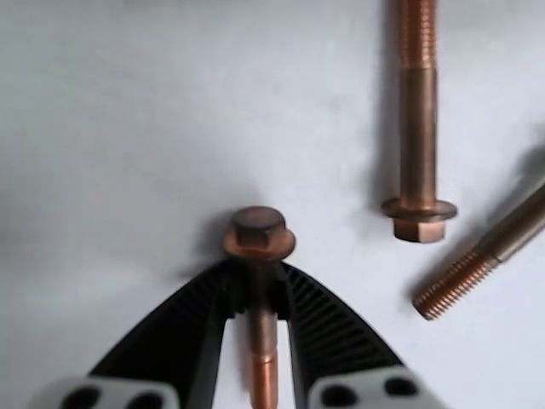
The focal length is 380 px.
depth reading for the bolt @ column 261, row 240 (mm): 106
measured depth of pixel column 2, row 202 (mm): 107
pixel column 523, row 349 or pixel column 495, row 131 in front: pixel column 495, row 131
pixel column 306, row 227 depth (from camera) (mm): 120
